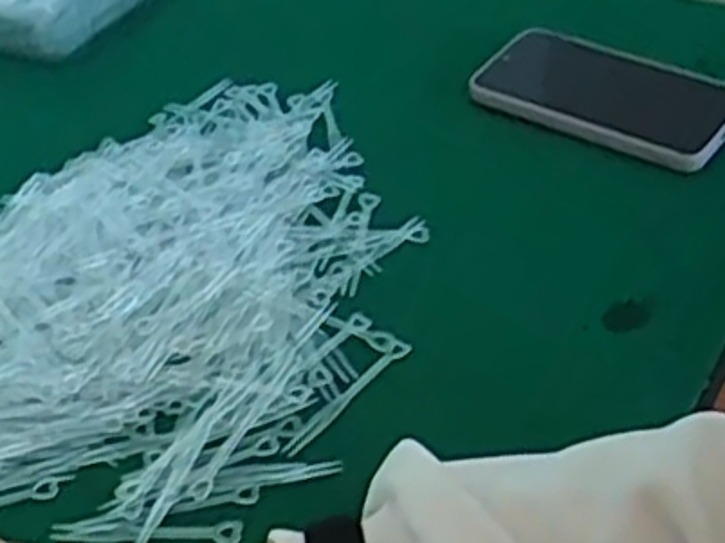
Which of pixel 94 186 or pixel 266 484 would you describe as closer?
pixel 266 484

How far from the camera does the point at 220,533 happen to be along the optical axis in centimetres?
48.6

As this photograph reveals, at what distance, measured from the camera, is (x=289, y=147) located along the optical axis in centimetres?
68.0

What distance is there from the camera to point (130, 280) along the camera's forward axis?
0.59 metres

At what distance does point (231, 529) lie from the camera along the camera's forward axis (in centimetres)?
48.6

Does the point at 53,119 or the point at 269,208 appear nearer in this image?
the point at 269,208

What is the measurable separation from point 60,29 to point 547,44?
0.33 metres

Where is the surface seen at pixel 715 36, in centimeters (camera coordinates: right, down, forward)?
(23.1, -15.2, 73.2)

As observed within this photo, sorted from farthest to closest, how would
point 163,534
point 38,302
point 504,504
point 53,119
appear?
point 53,119
point 38,302
point 163,534
point 504,504

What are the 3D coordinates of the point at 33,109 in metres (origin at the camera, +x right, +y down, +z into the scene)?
(-0.252, -0.123, 0.878)

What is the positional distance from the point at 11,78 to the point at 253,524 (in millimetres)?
497

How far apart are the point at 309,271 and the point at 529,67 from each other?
0.21 m

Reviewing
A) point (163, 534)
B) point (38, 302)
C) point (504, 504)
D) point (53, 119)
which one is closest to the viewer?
point (504, 504)

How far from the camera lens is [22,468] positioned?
1.733 ft

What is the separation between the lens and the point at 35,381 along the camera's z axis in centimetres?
55.3

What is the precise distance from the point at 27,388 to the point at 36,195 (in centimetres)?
13.9

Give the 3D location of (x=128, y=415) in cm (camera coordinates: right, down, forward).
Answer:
(-11.3, 7.0, 53.9)

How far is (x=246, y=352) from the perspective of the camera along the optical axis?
1.817 ft

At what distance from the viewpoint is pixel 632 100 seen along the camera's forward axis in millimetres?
687

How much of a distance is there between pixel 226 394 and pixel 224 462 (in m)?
0.04

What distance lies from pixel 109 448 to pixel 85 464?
1.3 centimetres

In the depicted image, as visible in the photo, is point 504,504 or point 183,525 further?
point 183,525

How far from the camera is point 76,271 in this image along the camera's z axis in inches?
23.64
